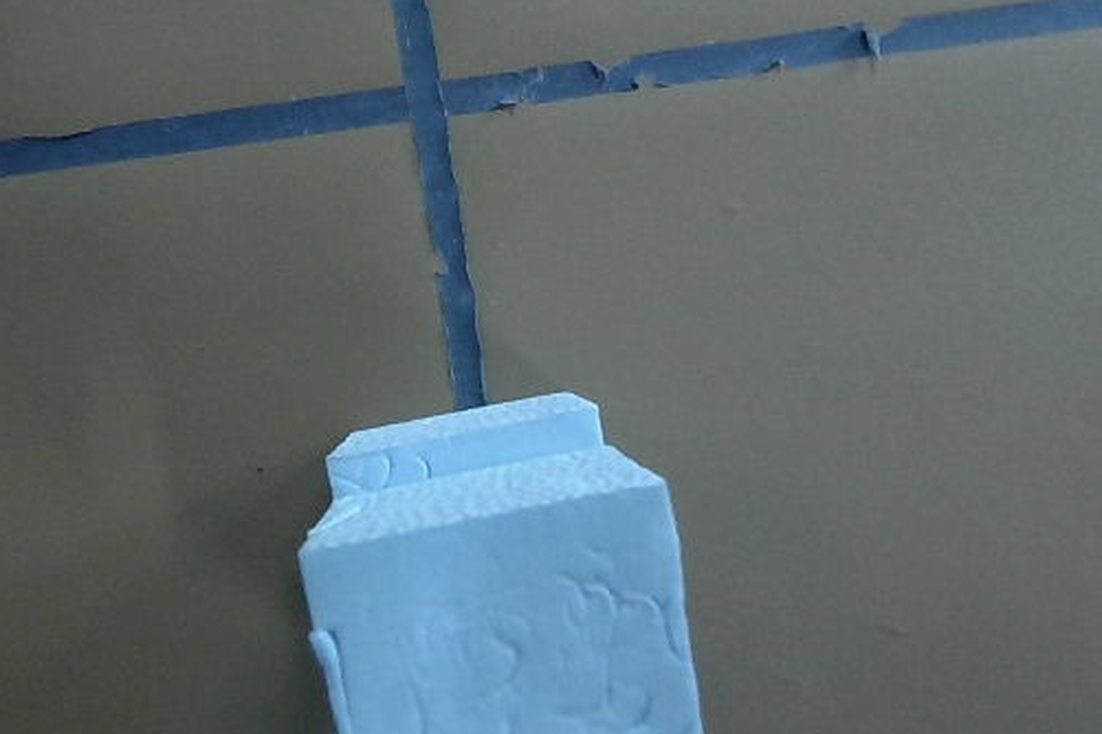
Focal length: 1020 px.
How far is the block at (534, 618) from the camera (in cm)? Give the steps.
Physical size ≈ 5.8 cm
Edges: (313, 647), (682, 600)
Size in the image = sqrt((682 - 313)^2 + (647 - 600)^2) = 372 px
Depth = focal length * physical size / size in the image = 1020 * 5.8 / 372 = 15.9 cm
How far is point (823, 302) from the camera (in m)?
0.288
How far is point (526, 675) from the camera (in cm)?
16.1
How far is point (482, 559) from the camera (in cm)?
16.1
